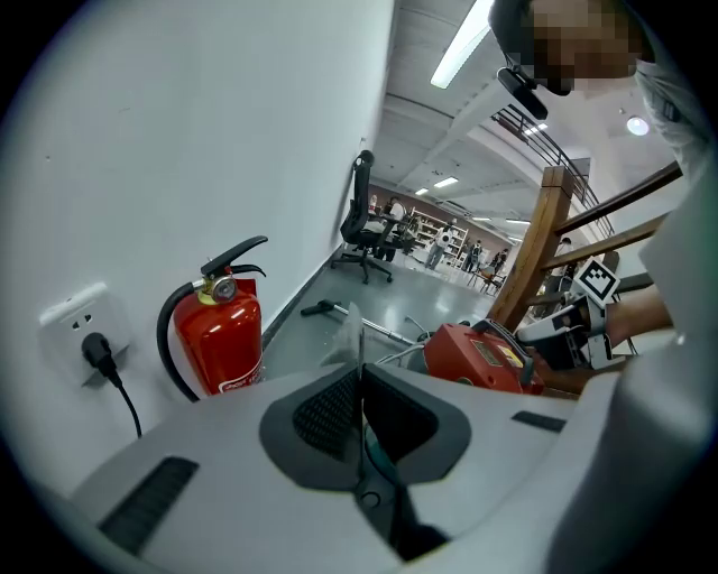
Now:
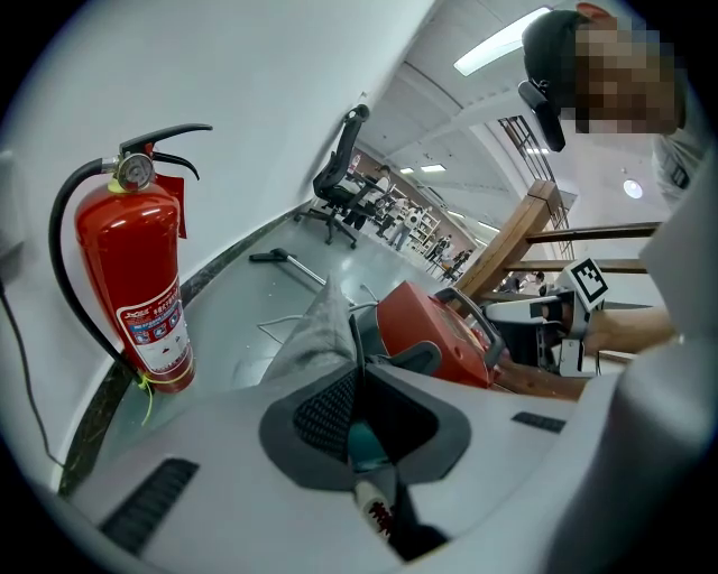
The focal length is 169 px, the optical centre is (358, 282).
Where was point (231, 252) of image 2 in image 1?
[285, 311]
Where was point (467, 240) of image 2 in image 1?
[500, 240]
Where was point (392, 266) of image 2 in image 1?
[431, 289]
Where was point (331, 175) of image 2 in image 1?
[355, 221]
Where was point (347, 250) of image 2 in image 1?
[384, 285]
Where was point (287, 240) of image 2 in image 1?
[329, 289]
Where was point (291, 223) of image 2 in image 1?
[329, 272]
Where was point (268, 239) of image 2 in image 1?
[313, 291]
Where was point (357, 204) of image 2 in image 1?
[385, 241]
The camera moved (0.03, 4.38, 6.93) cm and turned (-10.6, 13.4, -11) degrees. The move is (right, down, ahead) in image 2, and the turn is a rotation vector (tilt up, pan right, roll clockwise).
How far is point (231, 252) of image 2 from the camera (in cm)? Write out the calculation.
In image 1: (285, 311)
Lens distortion: too large to triangulate
Depth ≈ 58.2 cm
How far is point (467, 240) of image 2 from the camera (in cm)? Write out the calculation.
In image 1: (500, 240)
Lens distortion: too large to triangulate
Depth ≈ 501.4 cm
